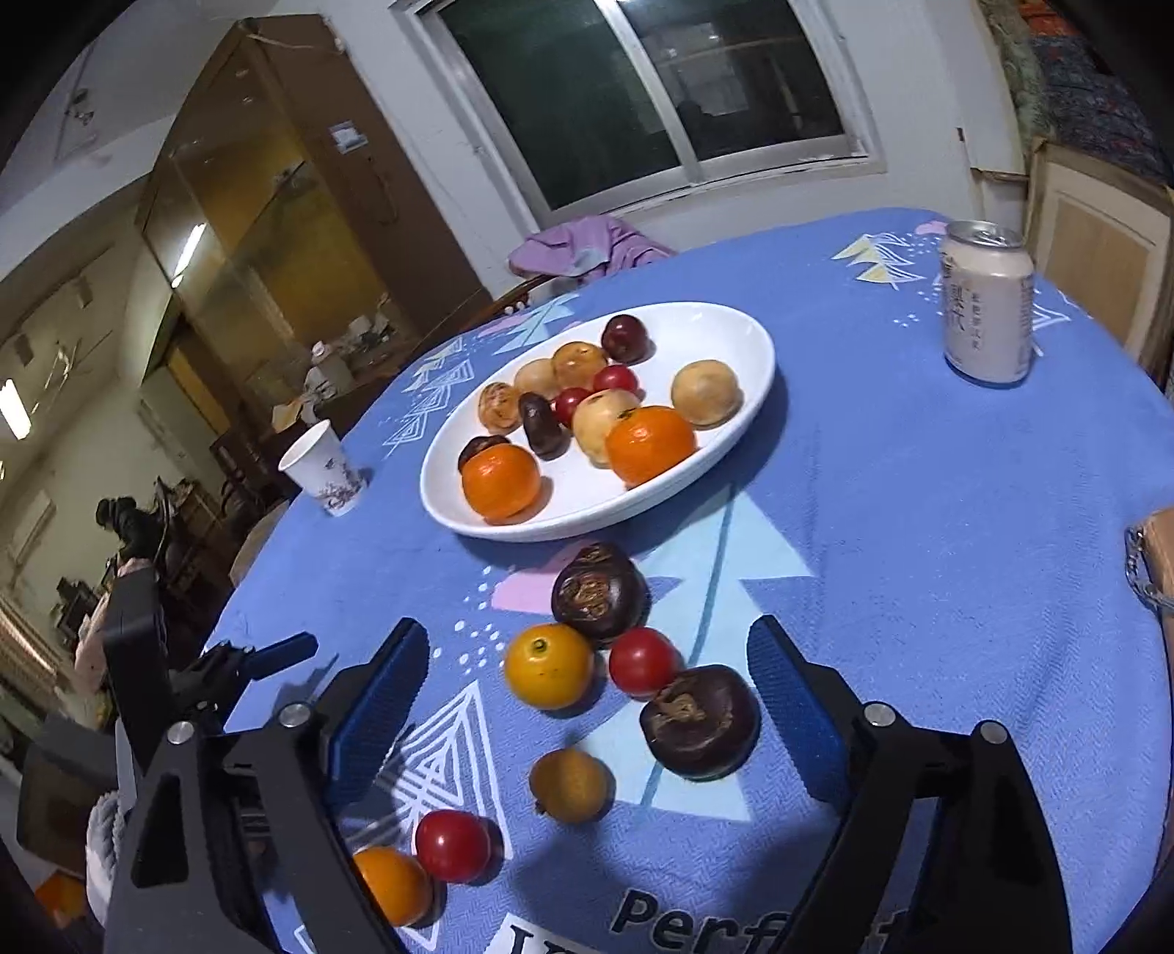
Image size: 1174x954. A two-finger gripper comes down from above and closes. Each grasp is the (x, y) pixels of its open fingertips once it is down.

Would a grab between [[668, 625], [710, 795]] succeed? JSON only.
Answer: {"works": true}

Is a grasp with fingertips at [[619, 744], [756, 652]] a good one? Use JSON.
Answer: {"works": true}

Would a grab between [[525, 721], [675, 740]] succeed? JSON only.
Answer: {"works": false, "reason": "misses"}

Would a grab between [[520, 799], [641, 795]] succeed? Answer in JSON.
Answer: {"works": true}

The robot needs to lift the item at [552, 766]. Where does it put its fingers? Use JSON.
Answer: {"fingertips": [[553, 845], [602, 732]]}

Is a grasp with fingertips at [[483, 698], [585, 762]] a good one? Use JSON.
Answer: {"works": false, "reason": "slips"}

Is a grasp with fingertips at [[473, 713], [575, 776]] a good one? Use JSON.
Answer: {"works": false, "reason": "misses"}

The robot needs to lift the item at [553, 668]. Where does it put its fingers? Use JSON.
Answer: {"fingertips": [[564, 622], [572, 741]]}

